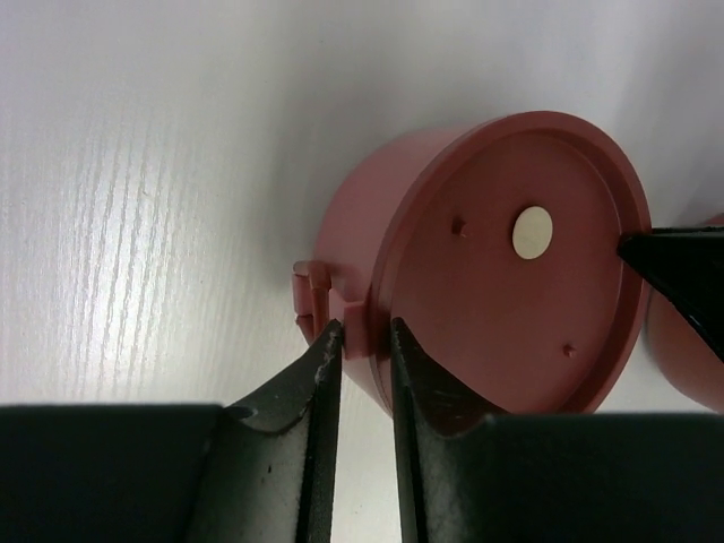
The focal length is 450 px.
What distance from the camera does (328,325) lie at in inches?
5.23

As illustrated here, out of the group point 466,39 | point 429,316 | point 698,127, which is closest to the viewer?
point 429,316

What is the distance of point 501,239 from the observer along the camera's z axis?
178 millimetres

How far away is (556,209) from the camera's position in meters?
0.186

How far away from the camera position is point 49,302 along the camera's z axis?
0.618ft

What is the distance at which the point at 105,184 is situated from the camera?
18.5cm

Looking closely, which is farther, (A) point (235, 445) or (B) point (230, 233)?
(B) point (230, 233)

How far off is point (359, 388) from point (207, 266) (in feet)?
0.463

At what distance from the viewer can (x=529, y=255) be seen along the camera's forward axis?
0.606 ft

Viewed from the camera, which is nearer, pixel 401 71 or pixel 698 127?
pixel 401 71

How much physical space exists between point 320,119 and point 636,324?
0.179 m

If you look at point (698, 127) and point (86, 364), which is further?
point (698, 127)

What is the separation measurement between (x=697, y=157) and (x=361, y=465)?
32.3 centimetres

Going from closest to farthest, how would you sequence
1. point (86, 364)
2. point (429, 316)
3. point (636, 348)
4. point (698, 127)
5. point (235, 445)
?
point (235, 445), point (429, 316), point (86, 364), point (698, 127), point (636, 348)

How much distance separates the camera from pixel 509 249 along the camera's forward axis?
18.0cm

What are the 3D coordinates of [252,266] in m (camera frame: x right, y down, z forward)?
(-0.055, -0.003, 0.213)

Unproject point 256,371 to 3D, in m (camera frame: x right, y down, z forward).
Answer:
(-0.057, 0.050, 0.225)

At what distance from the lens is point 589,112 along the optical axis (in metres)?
0.255

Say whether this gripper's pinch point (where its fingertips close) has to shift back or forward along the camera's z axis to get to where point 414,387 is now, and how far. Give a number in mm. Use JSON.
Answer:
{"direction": "back", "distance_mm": 61}

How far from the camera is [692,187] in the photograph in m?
0.294

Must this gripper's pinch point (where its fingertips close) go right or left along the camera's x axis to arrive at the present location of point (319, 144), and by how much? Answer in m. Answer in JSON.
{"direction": "left", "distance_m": 0.021}

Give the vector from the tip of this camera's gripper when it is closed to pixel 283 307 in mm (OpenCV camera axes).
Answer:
(-41, -2, 73)

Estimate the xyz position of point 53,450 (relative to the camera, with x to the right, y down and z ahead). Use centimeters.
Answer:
(-2.4, 1.3, 3.3)

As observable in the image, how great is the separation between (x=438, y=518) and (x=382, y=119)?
20.9 centimetres

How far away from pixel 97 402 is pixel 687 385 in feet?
1.199

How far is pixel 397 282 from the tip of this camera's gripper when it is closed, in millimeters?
22

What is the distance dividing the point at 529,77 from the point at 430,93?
0.060 metres
